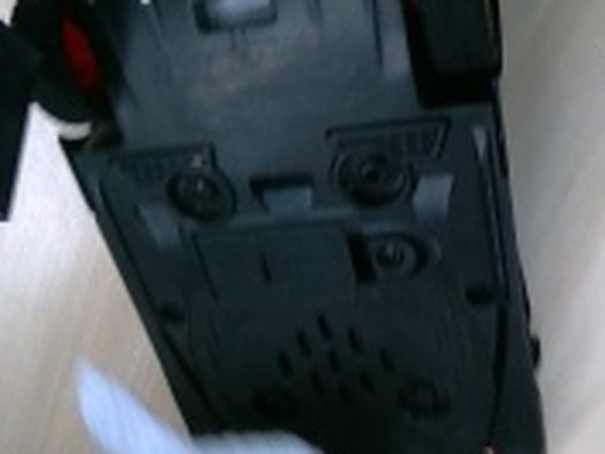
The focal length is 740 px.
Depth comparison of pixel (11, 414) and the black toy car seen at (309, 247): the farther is pixel (11, 414).
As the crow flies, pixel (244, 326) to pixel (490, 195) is 4 centimetres.
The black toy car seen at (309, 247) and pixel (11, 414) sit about 12 centimetres from each other.
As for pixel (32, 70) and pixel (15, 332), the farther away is pixel (15, 332).
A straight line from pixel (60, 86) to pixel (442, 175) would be 5 centimetres long.
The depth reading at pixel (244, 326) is 11 centimetres.
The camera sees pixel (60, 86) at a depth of 10 centimetres.
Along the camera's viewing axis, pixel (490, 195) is 9 centimetres out.
